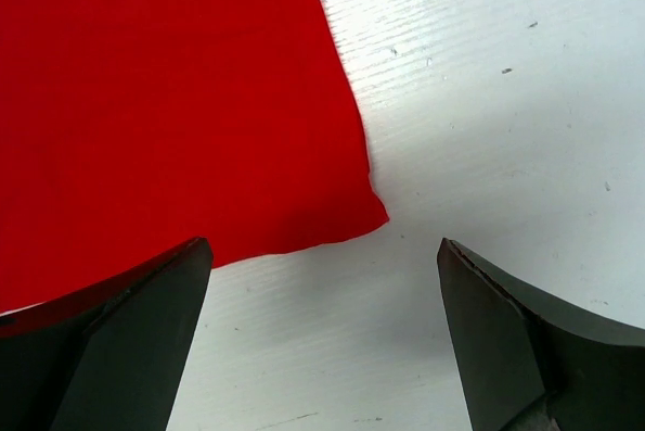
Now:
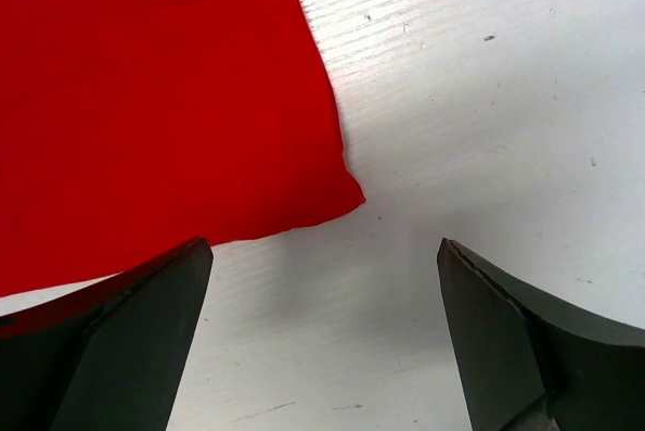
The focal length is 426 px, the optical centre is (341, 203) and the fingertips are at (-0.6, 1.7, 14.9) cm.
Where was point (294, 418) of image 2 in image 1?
[315, 429]
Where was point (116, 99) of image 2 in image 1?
[162, 122]
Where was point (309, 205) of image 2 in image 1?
[335, 222]
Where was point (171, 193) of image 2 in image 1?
[206, 210]
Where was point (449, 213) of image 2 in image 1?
[468, 232]
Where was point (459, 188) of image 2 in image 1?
[478, 209]
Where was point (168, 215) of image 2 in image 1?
[202, 230]
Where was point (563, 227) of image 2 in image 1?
[578, 249]
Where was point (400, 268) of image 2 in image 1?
[421, 285]
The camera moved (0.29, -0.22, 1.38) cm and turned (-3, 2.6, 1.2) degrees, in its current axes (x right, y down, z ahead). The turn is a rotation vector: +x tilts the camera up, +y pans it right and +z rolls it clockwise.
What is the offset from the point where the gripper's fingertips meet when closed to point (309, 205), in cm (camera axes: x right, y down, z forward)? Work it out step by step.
Match in image 1: (335, 222)
Lens distortion: small
With the camera's turn undone = (335, 222) rotated by (3, -2.6, -1.2) degrees = (316, 200)
Shift in x = 316 - 309 = 7 px, too small to triangulate
Depth ≈ 19.5 cm
Right of the camera = (x - centre x) · depth / focal length = (309 - 341) · 19.5 / 426 = -1.5 cm
Down from the camera = (y - centre y) · depth / focal length = (205 - 203) · 19.5 / 426 = 0.1 cm
Offset = (right, down, depth) - fingertips = (-1.5, 0.1, 19.5) - (-0.6, 1.7, 14.9) = (-0.9, -1.6, 4.6) cm
Would closing now pinch that exact spot? no
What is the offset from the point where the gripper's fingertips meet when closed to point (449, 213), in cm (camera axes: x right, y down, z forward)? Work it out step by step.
Match in image 1: (468, 232)
Lens distortion: small
With the camera's turn undone = (468, 232) rotated by (3, -2.6, -1.2) degrees = (447, 207)
Shift in y = 207 - 213 = -6 px, too small to triangulate
Depth ≈ 19.8 cm
Right of the camera = (x - centre x) · depth / focal length = (449 - 341) · 19.8 / 426 = 5.0 cm
Down from the camera = (y - centre y) · depth / focal length = (213 - 203) · 19.8 / 426 = 0.5 cm
Offset = (right, down, depth) - fingertips = (5.0, 0.5, 19.8) - (-0.6, 1.7, 14.9) = (5.6, -1.2, 4.9) cm
Would closing now pinch that exact spot? no
